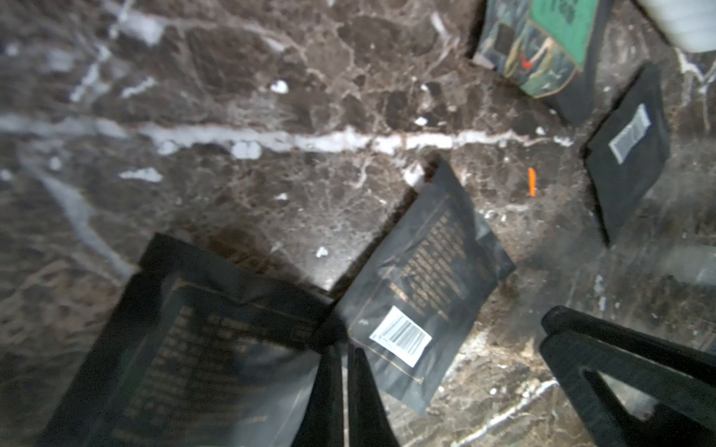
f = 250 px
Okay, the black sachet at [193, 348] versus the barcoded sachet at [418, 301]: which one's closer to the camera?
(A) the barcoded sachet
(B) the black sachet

(B)

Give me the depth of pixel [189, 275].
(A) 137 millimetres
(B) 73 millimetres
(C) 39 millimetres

(B)

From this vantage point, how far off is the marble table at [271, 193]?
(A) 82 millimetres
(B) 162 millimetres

(A)

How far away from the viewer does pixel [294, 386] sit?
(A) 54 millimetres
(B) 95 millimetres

(B)

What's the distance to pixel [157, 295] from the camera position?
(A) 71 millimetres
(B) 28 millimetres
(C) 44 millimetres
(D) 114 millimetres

(A)

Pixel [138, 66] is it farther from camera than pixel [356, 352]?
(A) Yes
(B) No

(B)

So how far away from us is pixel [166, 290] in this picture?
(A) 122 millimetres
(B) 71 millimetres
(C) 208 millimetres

(B)

